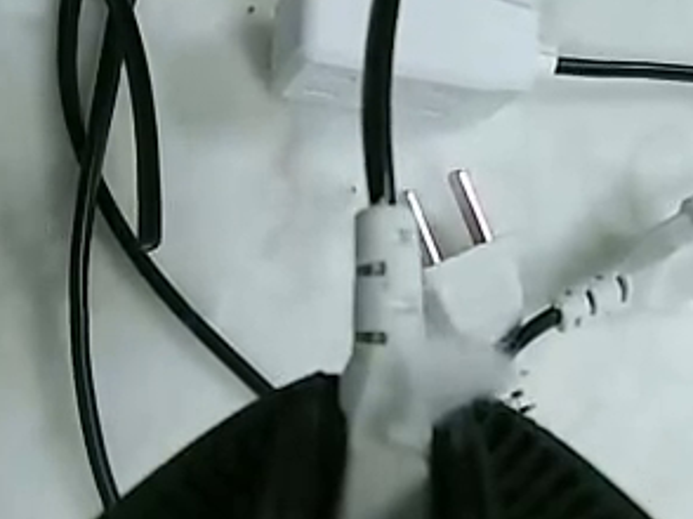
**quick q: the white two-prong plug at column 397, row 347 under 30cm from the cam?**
Yes.

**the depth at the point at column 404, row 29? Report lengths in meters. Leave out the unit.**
0.199

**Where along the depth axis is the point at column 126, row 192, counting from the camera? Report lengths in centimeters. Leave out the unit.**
21.5

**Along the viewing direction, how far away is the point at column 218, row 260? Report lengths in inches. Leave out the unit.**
8.4

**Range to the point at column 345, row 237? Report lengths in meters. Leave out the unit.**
0.219

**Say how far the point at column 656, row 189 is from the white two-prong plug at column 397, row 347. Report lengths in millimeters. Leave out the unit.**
119

